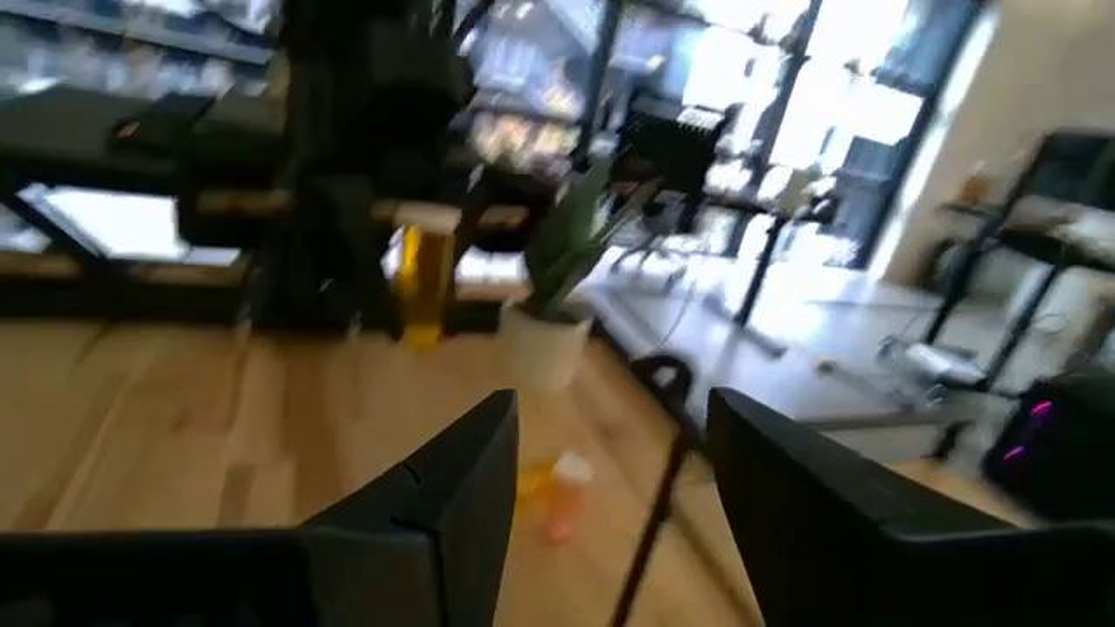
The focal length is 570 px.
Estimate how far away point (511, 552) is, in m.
0.398
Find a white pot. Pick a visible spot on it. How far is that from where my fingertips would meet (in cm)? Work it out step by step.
Where the fingertips would meet: at (623, 410), depth ≈ 10.9 cm
White pot: at (540, 345), depth ≈ 59.0 cm
Forward = object depth − fingertip depth = 59.0 − 10.9 = 48.1 cm
Right of the fingertips ≈ -4.0 cm
Down from the fingertips ≈ 1.4 cm
Distance = √(forward² + right² + down²) = √(48.1² + (-4.0)² + 1.4²) = 48.3 cm
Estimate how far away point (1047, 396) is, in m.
2.280
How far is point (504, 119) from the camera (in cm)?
352.7
